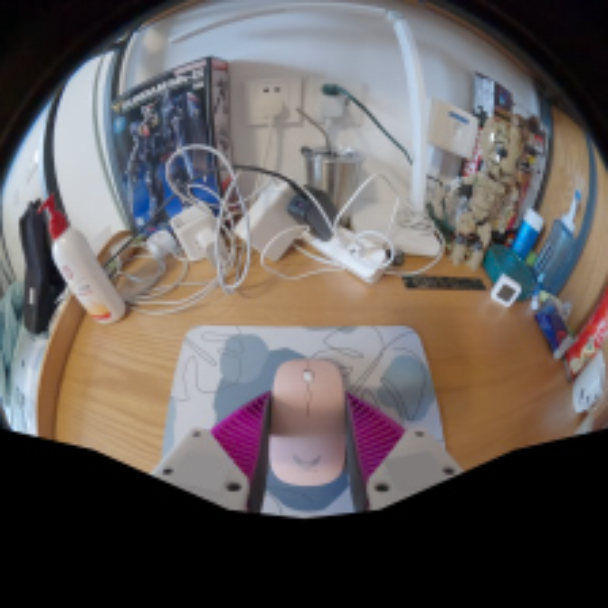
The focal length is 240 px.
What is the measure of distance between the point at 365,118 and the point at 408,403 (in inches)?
15.96

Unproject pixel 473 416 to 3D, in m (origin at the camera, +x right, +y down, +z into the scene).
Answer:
(0.180, 0.121, 0.181)

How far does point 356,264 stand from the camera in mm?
284

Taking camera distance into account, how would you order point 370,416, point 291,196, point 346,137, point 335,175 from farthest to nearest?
1. point 346,137
2. point 335,175
3. point 291,196
4. point 370,416

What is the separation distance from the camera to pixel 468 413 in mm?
184

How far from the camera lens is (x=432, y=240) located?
33.7cm

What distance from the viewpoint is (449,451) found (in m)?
0.16

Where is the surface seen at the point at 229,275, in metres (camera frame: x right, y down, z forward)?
(-0.100, -0.037, 0.304)

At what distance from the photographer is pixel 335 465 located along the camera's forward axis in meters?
0.14

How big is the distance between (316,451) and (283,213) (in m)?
0.25

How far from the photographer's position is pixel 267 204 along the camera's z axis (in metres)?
0.26

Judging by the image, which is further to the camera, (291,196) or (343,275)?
(343,275)

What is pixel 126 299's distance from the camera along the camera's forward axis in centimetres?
26.8

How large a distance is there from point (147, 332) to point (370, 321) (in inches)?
10.68

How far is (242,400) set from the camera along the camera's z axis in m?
0.20

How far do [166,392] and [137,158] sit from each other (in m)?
0.35

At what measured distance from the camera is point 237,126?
29.6cm

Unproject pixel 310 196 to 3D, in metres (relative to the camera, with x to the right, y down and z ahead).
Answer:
(0.007, -0.116, 0.240)

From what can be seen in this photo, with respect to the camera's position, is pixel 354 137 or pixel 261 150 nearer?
pixel 354 137

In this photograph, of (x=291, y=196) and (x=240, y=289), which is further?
(x=240, y=289)

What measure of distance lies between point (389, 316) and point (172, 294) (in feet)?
0.92

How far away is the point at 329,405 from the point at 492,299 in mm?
319

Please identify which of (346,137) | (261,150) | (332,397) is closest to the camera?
(332,397)
